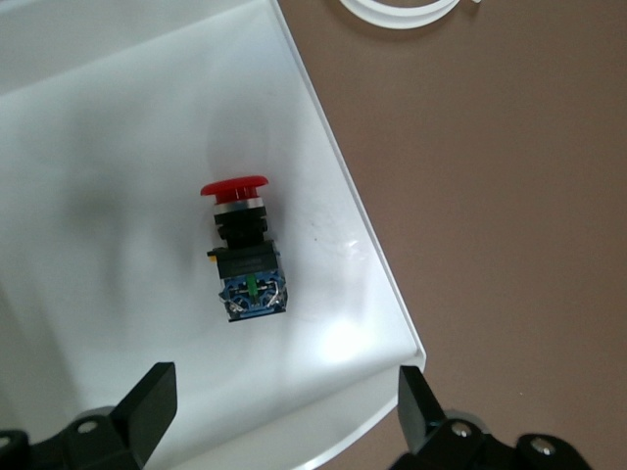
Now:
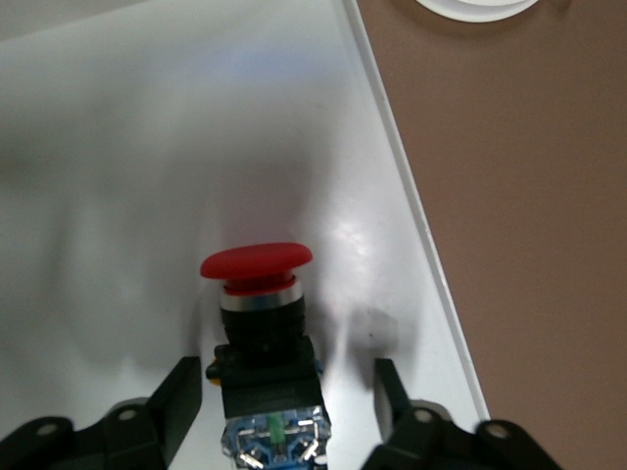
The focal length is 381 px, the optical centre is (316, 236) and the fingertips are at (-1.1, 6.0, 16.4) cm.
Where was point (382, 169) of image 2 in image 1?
[314, 131]
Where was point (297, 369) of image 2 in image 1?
[262, 248]
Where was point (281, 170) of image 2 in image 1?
[250, 136]
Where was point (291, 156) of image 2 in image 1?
[255, 126]
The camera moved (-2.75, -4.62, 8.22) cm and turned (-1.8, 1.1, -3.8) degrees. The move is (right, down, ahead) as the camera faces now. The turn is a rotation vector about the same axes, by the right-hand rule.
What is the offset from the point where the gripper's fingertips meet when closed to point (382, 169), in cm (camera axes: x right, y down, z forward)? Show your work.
Match in image 1: (314, 131)
Lens distortion: small
Corrected for the turn = (314, 131) rotated by (1.8, -1.1, 3.8) degrees = (314, 118)
Shift in x = 314 - 382 = -68 px
Pixels from centre = 314 - 316 = -2 px
Depth = (focal length * move right - pixels from centre * move ahead) / shift = (381 * (-2.75) - (-2) * 8.22) / (-68) = (-1047.75 - (-16.44)) / (-68) = -1031.31 / (-68) = 15.2 cm
Right of the camera = (x - centre x) * depth / focal length = (382 - 316) * 15.2 / 381 = 2.6 cm
Down from the camera = (y - centre y) * depth / focal length = (169 - 236) * 15.2 / 381 = -2.7 cm
Offset = (right, down, depth) - fingertips = (2.6, -2.7, 15.2) - (-1.1, 6.0, 16.4) = (3.7, -8.7, -1.2) cm
Between the fingers? no
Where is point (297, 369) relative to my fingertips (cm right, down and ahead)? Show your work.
Match in image 1: (262, 248)
Lens distortion: small
Corrected for the turn = (262, 248) rotated by (1.8, -1.1, 3.8) degrees = (254, 232)
Shift in y = 232 - 369 = -137 px
Pixels from centre = 232 - 236 = -4 px
Depth = (focal length * move down - pixels from centre * move ahead) / shift = (381 * (-4.62) - (-4) * 8.22) / (-137) = (-1760.22 - (-32.88)) / (-137) = -1727.34 / (-137) = 12.6 cm
Right of the camera = (x - centre x) * depth / focal length = (297 - 316) * 12.6 / 381 = -0.6 cm
Down from the camera = (y - centre y) * depth / focal length = (369 - 236) * 12.6 / 381 = 4.4 cm
Offset = (right, down, depth) - fingertips = (-0.6, 4.4, 12.6) - (-1.1, 6.0, 16.4) = (0.5, -1.6, -3.8) cm
Between the fingers? no
